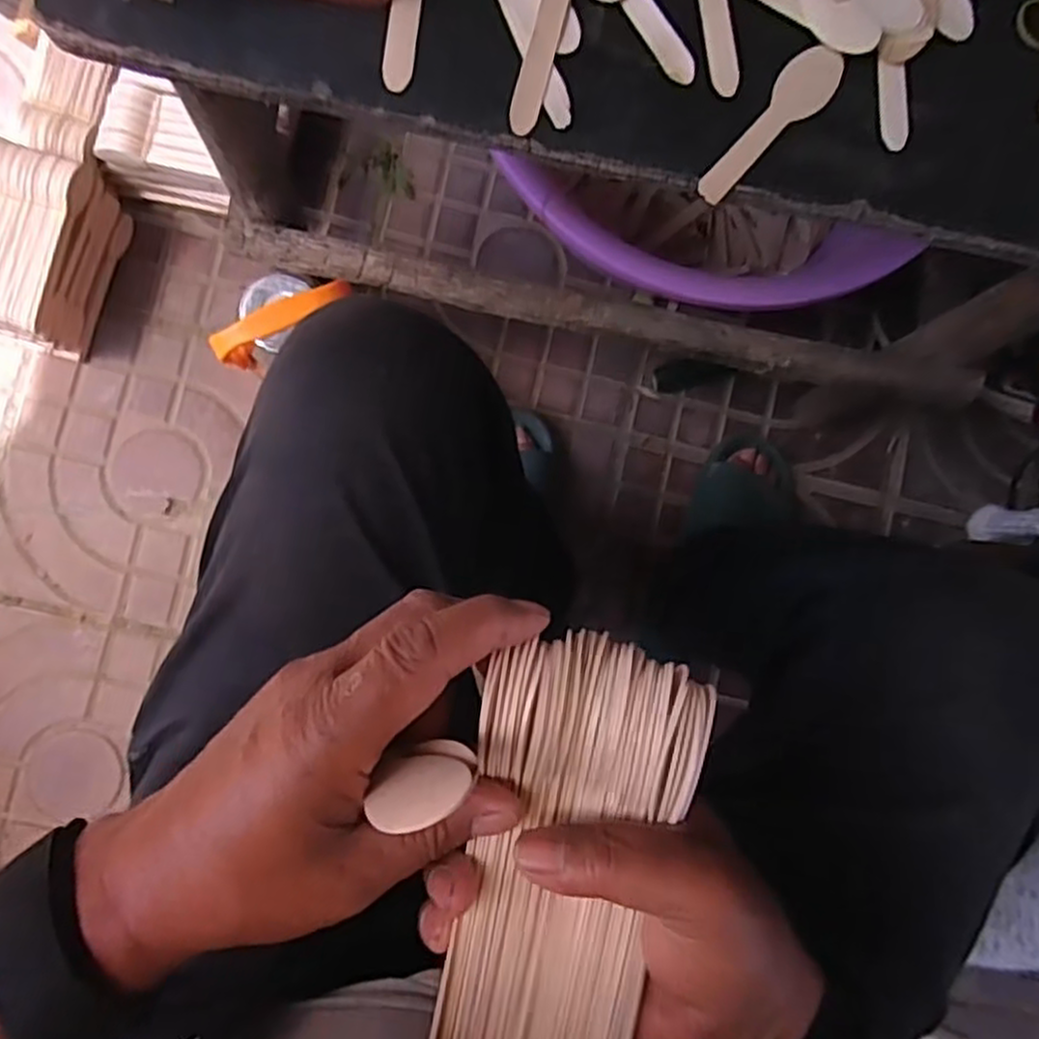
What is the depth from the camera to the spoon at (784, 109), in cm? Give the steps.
Opposite edges: (830, 49), (713, 205)
True size across the line of sight ≈ 10.5 cm
Size in pixels = sqrt((830 - 713)^2 + (205 - 49)^2) = 195 px
Focal length ≈ 750 px
Depth = focal length * true size / size in pixels = 750 * 10.5 / 195 = 40.4 cm
